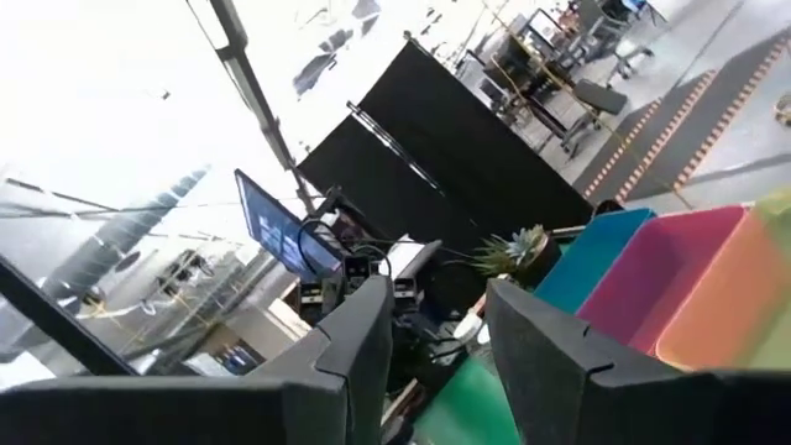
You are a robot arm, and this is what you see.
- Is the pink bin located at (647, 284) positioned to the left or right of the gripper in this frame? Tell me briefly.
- Looks like right.
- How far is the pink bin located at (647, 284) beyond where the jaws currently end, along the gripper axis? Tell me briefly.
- I'd say 30.7 cm.
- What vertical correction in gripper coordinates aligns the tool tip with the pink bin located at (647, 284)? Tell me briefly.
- Move 16.7 cm down.
